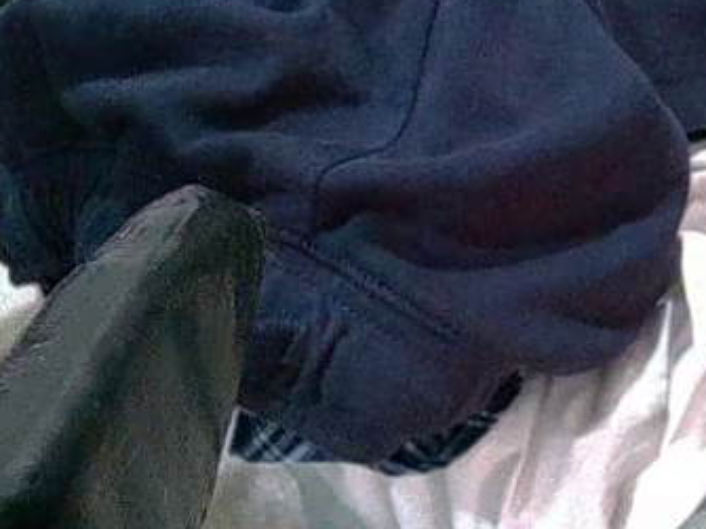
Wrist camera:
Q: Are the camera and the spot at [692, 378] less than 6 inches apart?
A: No.
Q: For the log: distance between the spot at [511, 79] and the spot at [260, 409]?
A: Looks like 4.4 inches.
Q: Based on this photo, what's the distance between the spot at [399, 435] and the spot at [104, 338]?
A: I'd say 6.6 inches.
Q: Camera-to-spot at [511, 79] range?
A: It's about 8.5 inches away.
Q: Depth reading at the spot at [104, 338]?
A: Roughly 2.7 inches.
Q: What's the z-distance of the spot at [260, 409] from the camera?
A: 9.4 inches from the camera.
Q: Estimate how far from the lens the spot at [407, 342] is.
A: 8.7 inches or so.
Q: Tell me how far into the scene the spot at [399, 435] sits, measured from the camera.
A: About 9.0 inches from the camera.
